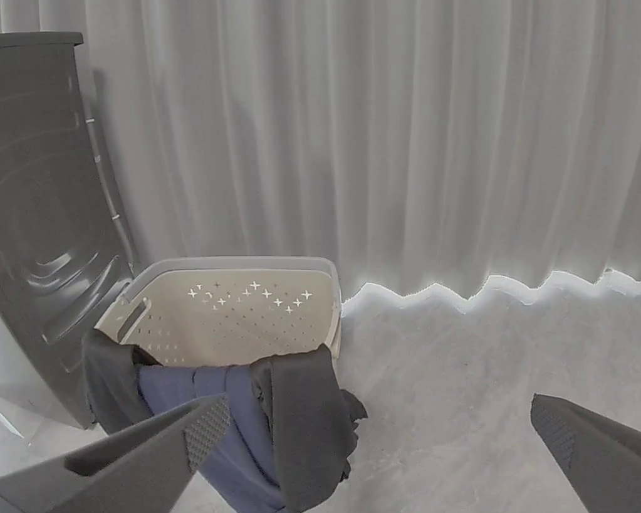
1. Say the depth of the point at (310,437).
Around 39.0 cm
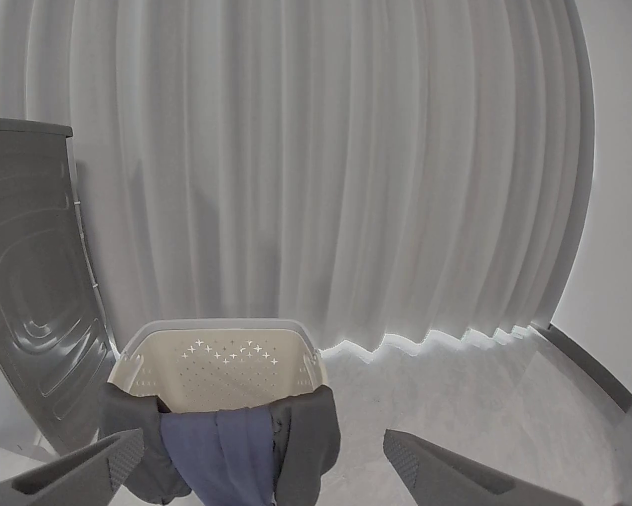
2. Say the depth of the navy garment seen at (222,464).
Around 29.8 cm
